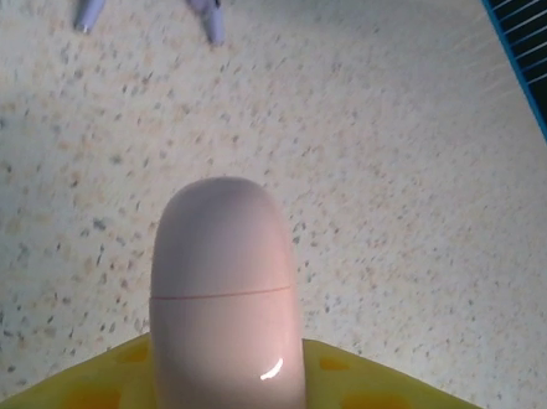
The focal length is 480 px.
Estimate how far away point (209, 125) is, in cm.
21.4
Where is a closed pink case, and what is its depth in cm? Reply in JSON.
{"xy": [228, 314], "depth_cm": 6.4}
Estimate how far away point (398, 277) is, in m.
0.269
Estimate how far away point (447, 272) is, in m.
0.306
